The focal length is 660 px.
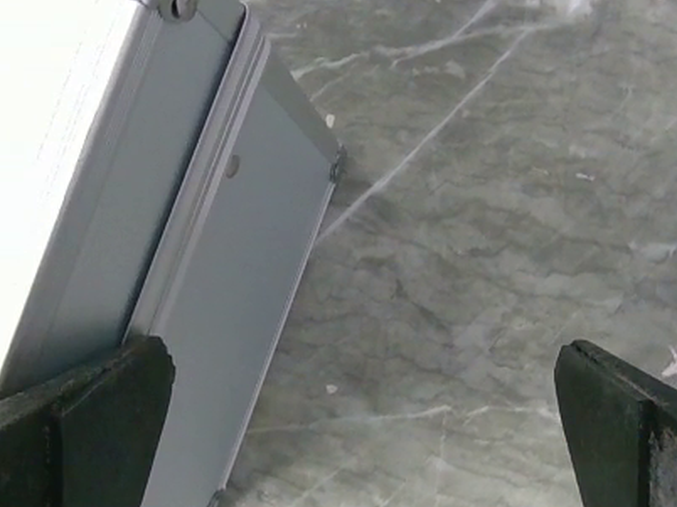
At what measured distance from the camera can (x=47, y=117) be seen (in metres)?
0.116

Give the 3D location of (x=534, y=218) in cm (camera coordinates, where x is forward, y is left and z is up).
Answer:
(25.3, -7.6, 1.4)

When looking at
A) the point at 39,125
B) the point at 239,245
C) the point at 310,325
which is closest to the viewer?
the point at 39,125

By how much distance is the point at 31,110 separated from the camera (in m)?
0.117

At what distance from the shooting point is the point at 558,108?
0.256 m

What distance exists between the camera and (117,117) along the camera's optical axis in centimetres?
12.0

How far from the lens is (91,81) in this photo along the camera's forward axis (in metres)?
0.116

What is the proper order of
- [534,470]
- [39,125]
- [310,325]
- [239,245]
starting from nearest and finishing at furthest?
[39,125]
[239,245]
[534,470]
[310,325]

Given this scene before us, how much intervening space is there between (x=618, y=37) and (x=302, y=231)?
0.476 ft

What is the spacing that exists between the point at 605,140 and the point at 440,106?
6.6 cm

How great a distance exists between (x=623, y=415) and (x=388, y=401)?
0.509ft

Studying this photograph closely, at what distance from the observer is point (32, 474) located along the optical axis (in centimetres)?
9.2

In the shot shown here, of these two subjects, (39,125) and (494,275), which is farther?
(494,275)

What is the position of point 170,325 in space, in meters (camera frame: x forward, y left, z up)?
(0.167, 0.041, -0.018)

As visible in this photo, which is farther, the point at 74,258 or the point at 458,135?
the point at 458,135

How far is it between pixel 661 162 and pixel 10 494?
0.783 feet

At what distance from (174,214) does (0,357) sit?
4.8 cm

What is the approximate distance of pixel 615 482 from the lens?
111 millimetres

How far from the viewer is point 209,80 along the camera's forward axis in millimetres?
145

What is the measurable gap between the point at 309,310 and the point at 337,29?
0.383 ft

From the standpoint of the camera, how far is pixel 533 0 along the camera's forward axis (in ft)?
0.860

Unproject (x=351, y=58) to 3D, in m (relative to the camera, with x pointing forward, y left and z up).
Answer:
(0.274, -0.005, 0.080)

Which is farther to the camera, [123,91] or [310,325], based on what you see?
[310,325]
